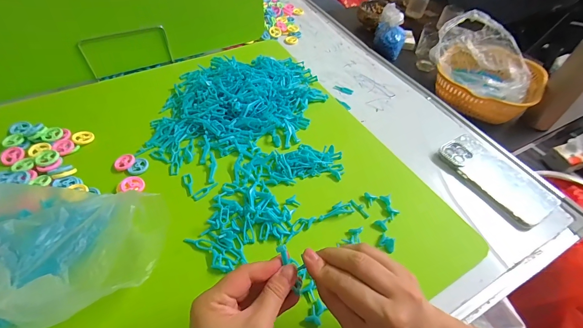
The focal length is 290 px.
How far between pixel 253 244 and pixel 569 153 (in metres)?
1.211

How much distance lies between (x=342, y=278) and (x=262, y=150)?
271 mm

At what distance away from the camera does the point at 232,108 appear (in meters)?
0.484

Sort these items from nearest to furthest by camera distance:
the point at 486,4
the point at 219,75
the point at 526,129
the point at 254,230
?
the point at 254,230, the point at 219,75, the point at 526,129, the point at 486,4

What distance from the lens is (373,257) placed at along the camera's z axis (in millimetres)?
252

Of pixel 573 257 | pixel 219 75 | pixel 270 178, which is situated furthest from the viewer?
pixel 573 257

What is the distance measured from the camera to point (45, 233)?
31.6cm

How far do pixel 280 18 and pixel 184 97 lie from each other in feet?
1.161

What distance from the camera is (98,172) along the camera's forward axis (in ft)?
1.386

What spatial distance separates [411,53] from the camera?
2.836ft

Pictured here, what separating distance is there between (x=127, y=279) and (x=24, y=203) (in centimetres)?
17.1

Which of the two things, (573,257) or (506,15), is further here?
(506,15)

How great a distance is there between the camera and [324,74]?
0.612 meters

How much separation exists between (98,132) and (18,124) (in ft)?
0.385

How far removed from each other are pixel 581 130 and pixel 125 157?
5.313ft

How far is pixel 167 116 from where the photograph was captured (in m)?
0.499

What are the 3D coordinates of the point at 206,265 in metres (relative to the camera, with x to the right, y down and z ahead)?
(-0.103, 0.122, 0.353)

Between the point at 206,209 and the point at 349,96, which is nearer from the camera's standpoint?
the point at 206,209

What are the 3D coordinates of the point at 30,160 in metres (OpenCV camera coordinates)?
(-0.369, -0.004, 0.414)

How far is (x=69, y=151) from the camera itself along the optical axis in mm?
435

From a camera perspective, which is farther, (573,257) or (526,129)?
(526,129)

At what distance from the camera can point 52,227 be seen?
32.2 centimetres

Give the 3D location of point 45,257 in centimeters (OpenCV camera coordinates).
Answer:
(-25.2, 9.6, 30.0)
